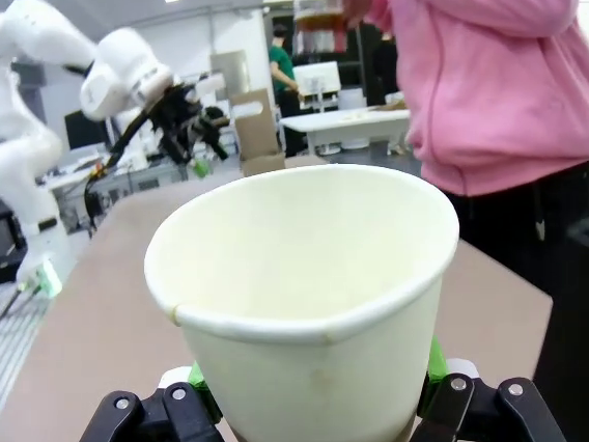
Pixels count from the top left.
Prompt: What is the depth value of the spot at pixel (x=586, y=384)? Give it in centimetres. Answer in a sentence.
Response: The spot at pixel (x=586, y=384) is at a depth of 16.2 cm.

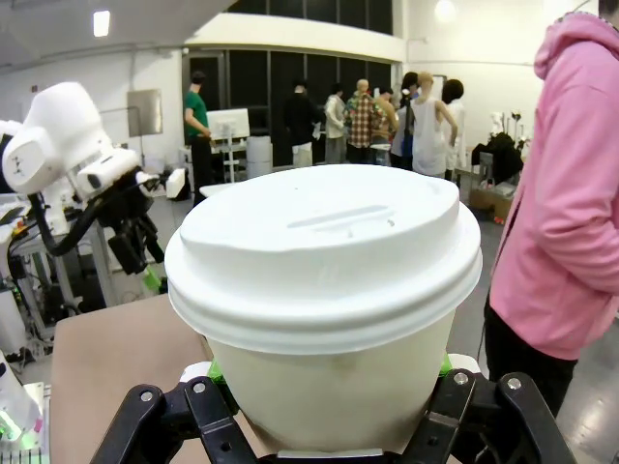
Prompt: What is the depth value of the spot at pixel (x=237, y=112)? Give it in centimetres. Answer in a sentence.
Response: The spot at pixel (x=237, y=112) is at a depth of 484.2 cm.

